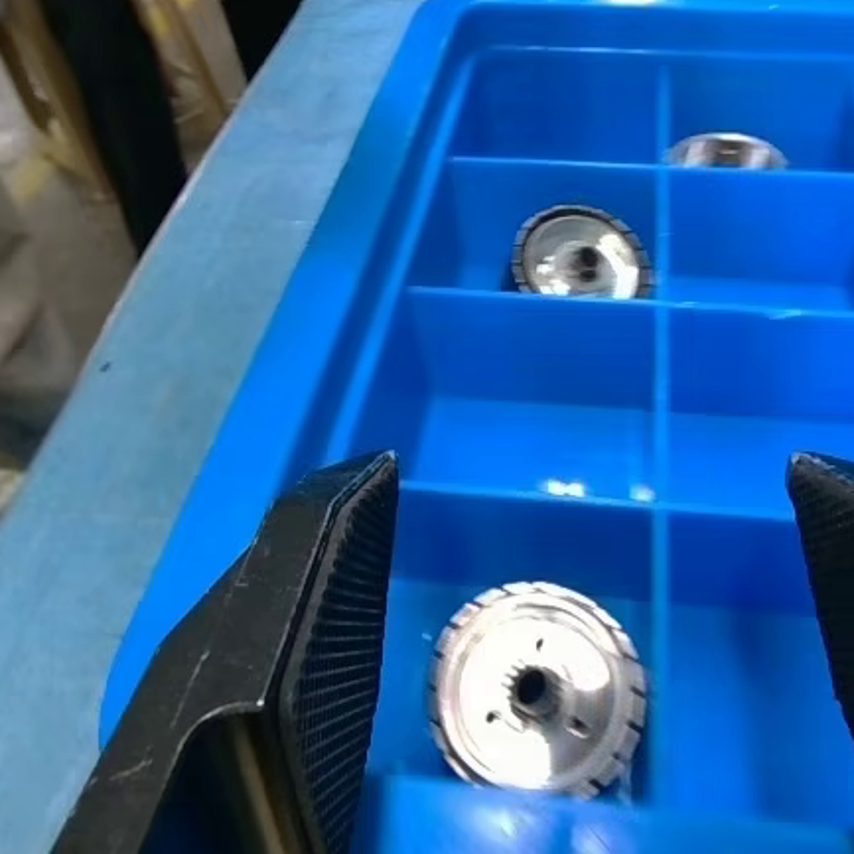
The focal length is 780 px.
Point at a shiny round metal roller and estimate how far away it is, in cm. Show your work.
Pixel: (537, 679)
Edge pixels: (431, 674), (646, 699)
Size in pixels = √((646 − 431)² + (699 − 674)²) = 216 px
Real size ≈ 3.3 cm
Depth = focal length × real size / size in pixels = 780 × 3.3 / 216 = 11.9 cm
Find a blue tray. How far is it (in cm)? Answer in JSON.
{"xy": [592, 446], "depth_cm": 17.6}
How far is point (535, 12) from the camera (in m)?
0.20
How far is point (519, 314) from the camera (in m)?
0.16
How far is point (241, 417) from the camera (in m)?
0.12
